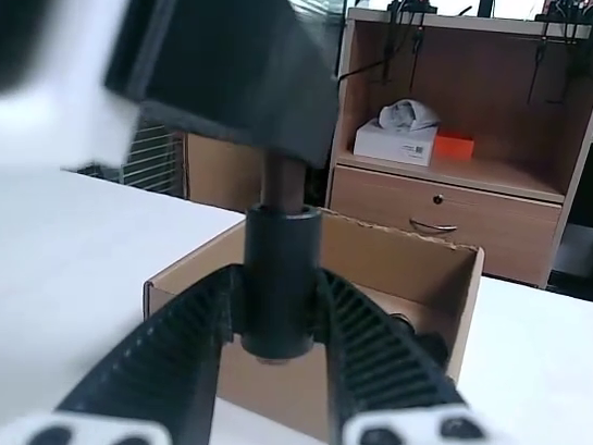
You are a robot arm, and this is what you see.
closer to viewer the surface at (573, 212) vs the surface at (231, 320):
the surface at (231, 320)
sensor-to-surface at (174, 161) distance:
118 centimeters
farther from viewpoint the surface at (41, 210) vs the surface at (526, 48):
the surface at (526, 48)
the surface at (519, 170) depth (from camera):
121 centimeters
